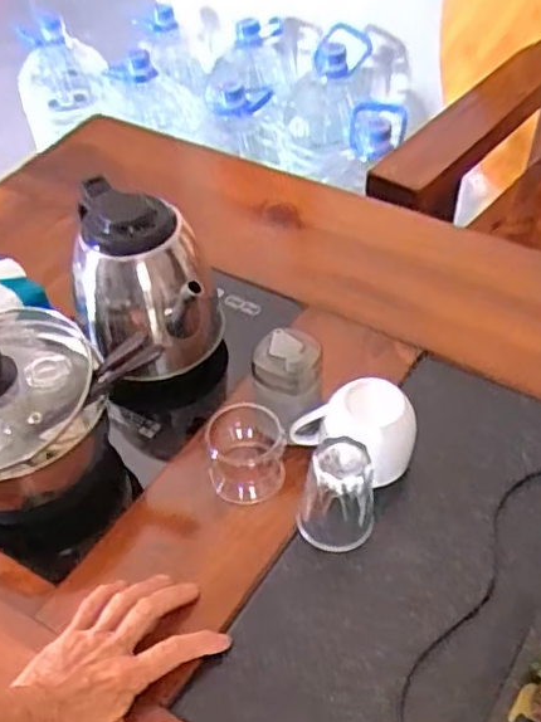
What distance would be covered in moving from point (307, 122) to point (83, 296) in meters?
1.38

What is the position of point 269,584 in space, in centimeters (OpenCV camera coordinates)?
(0.0, 17.0, 55.8)

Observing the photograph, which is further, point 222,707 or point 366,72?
point 366,72

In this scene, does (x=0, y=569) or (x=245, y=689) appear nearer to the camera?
(x=245, y=689)

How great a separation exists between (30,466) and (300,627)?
0.23 m

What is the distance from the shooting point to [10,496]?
1.879 feet

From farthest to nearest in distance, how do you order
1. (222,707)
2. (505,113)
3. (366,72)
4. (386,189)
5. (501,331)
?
(366,72), (505,113), (386,189), (501,331), (222,707)

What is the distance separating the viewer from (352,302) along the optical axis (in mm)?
799

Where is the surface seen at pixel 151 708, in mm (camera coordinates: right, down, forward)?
(-80, 235, 483)

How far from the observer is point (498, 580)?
55.2 centimetres

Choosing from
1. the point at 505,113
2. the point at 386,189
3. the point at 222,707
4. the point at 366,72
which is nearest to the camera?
the point at 222,707

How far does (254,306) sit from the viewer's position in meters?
0.78

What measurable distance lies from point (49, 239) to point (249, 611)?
57.8 centimetres

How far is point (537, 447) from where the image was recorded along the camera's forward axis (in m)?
0.64

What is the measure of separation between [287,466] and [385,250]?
1.113ft

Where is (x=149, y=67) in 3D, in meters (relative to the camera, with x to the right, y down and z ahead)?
(-0.283, -0.674, 1.835)

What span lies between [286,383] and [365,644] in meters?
0.21

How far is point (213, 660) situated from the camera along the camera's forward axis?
51.7 centimetres

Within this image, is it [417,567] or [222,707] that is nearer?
[222,707]

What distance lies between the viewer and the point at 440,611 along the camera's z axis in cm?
53.5

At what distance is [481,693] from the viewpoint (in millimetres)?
493

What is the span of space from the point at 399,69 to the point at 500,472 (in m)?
1.60

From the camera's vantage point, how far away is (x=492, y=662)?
507 millimetres
